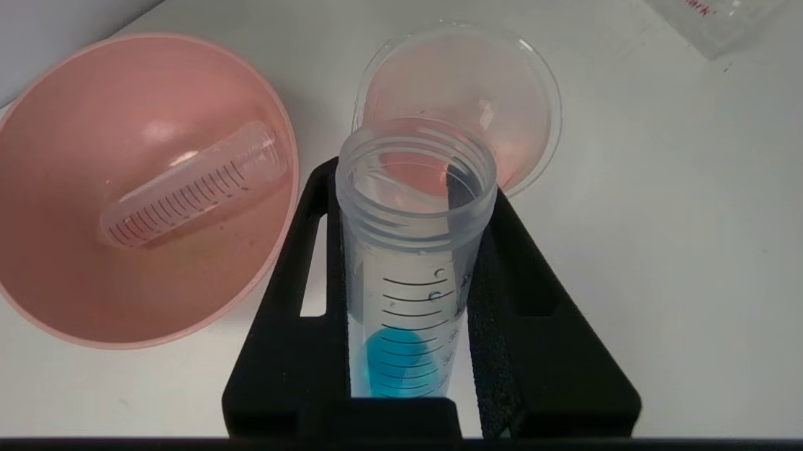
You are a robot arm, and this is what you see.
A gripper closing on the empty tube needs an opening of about 0.029 m.
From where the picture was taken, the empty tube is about 0.241 m away.
